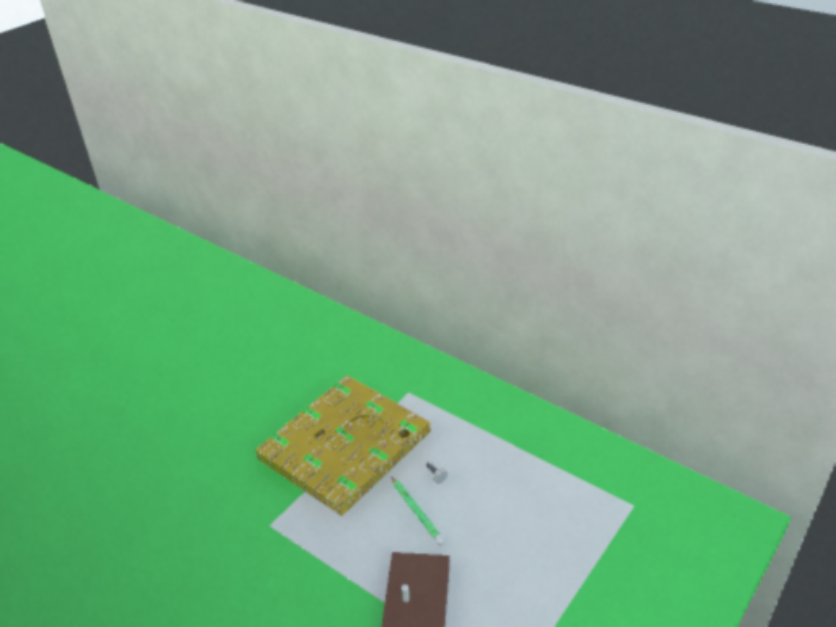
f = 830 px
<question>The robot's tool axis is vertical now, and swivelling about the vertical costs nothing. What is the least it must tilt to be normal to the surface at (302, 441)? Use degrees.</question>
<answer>approx. 0°</answer>
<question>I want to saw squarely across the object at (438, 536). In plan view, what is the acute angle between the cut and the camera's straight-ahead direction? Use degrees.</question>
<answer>approx. 58°</answer>
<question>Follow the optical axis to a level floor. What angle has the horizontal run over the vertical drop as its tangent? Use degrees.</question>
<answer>approx. 51°</answer>
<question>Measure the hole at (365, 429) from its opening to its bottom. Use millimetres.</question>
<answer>approx. 5 mm</answer>
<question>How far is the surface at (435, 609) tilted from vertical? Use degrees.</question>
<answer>approx. 90°</answer>
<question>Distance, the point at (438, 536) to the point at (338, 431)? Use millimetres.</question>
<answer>approx. 199 mm</answer>
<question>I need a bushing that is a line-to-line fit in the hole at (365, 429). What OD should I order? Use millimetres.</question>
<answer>approx. 54 mm</answer>
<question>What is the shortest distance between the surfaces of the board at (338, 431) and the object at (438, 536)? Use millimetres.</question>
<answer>approx. 10 mm</answer>
